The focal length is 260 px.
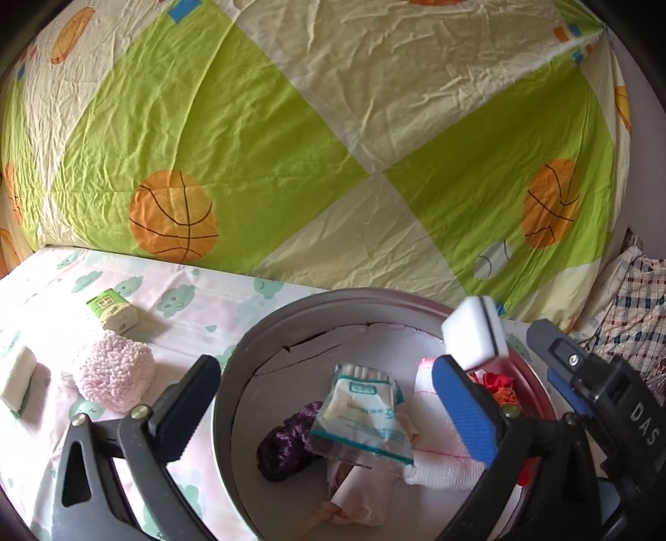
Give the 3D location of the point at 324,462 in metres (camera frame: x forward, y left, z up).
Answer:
(0.150, 0.001, -0.127)

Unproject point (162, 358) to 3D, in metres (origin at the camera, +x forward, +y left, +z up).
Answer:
(0.207, 0.162, -0.073)

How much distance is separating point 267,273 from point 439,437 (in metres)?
0.291

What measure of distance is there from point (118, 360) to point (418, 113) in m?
0.369

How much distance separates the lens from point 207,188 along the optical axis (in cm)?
25.9

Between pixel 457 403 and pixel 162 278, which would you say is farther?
pixel 162 278

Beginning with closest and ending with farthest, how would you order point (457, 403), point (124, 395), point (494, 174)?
1. point (457, 403)
2. point (124, 395)
3. point (494, 174)

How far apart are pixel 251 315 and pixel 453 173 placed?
0.988 feet

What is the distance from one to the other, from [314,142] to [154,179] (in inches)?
7.93

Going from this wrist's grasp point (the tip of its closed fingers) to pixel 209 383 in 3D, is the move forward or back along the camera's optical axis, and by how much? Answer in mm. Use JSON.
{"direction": "back", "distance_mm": 40}

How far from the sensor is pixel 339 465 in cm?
12.8

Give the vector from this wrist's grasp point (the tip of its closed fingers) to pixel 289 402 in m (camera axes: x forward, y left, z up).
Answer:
(0.065, 0.029, -0.064)

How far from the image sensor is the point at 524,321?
37.6 centimetres

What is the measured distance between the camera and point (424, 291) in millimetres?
359

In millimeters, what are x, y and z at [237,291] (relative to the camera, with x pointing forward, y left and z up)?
(319, 115, -10)

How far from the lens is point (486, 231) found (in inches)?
11.88

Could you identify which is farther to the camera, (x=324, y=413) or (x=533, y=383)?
(x=533, y=383)

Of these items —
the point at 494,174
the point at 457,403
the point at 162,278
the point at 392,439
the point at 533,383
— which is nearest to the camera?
the point at 457,403

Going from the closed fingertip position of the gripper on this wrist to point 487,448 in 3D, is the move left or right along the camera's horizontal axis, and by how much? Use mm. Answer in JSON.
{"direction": "right", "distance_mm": 51}

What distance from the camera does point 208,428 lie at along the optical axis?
163 millimetres

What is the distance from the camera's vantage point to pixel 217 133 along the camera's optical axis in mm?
221

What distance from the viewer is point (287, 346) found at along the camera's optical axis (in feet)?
0.786

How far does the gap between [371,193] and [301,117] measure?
11.7cm

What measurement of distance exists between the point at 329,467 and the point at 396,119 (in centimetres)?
31.0

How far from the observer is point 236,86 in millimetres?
193

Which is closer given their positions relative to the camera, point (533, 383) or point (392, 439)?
point (392, 439)

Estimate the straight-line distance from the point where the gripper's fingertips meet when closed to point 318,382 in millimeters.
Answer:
104
